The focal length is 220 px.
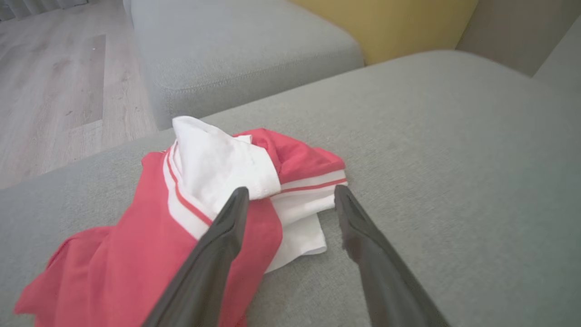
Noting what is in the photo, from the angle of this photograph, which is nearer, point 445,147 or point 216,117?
point 445,147

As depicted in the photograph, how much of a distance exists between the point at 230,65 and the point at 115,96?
36.69 inches

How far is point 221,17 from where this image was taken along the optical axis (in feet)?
2.087

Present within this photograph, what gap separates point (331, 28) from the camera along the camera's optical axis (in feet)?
2.127

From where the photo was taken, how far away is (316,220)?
0.644ft

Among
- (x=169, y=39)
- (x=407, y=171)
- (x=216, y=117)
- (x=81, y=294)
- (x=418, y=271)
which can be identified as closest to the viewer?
(x=81, y=294)

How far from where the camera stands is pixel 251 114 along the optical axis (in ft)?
1.077

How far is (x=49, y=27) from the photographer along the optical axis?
185.3 cm

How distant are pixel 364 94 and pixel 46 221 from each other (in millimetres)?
425

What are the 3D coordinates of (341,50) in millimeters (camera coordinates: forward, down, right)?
(586, -328, 136)

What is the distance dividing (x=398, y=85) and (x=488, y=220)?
0.255 m

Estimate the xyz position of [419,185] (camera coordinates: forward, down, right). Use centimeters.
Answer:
(22.7, 1.3, 13.4)

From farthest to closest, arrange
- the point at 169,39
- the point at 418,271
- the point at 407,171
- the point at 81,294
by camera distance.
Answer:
the point at 169,39
the point at 407,171
the point at 418,271
the point at 81,294

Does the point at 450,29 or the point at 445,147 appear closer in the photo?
the point at 445,147

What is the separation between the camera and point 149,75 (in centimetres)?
50.7

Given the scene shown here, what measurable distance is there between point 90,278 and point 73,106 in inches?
52.02

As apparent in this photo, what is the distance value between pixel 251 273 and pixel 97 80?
1.554m

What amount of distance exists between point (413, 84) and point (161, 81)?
1.649 ft

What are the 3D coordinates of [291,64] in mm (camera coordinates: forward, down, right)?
(530, -260, 3)

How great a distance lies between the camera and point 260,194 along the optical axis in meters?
0.152

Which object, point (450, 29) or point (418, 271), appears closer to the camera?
point (418, 271)

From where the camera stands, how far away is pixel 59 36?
167.7 centimetres

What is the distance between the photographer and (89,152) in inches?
31.82
